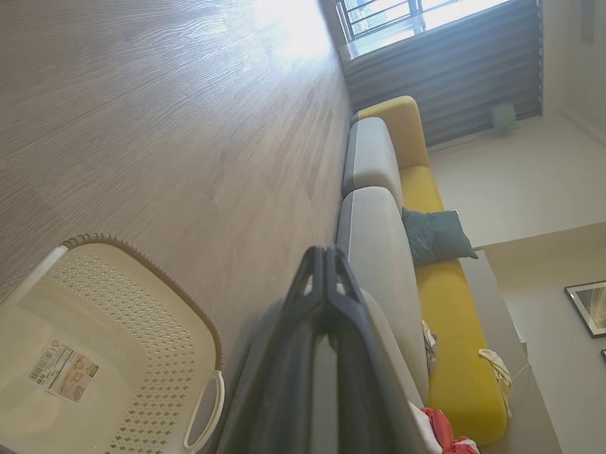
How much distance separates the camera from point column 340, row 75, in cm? Its depth is about 309 cm.
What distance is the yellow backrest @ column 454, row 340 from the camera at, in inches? It's about 60 in away.
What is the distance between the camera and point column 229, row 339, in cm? The camera is 77 cm from point column 229, row 339.
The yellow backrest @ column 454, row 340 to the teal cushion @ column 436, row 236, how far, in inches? ~27 in
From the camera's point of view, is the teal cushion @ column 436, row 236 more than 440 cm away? Nope
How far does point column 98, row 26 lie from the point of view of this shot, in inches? Maybe 24 in.
